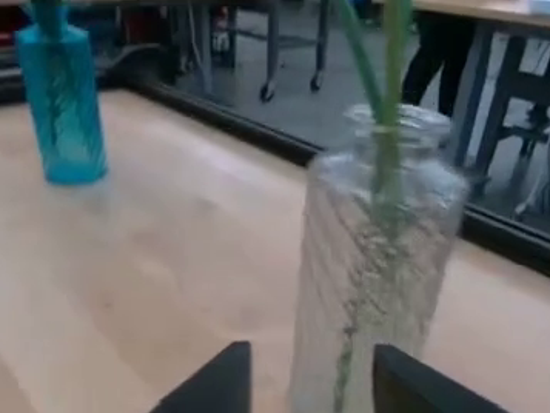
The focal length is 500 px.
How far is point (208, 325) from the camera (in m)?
0.277
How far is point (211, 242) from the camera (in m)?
0.352
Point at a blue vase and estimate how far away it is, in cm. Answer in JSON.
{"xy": [51, 42], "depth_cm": 37.0}
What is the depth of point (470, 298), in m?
0.310
